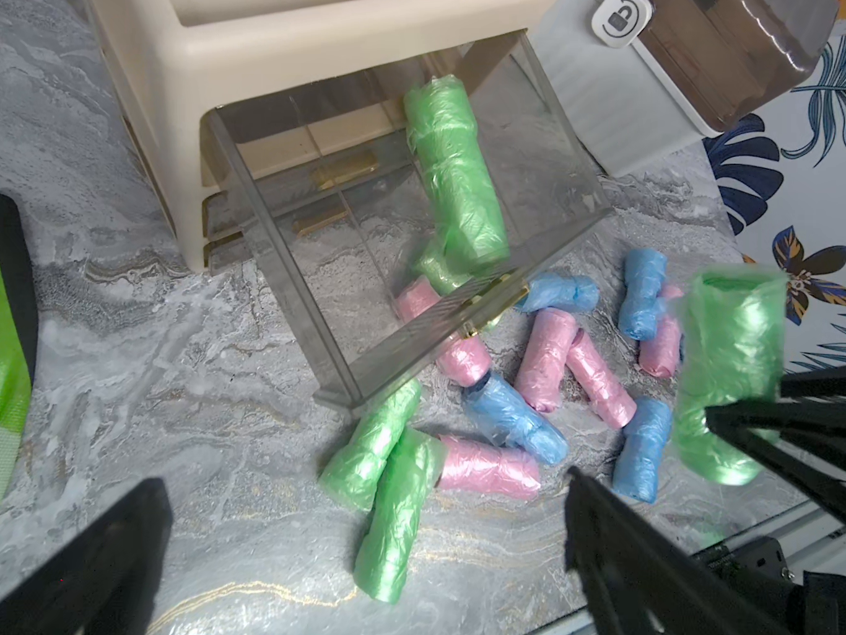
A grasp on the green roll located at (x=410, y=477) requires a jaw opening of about 4cm.
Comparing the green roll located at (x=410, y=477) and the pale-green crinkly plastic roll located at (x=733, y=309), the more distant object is the green roll.
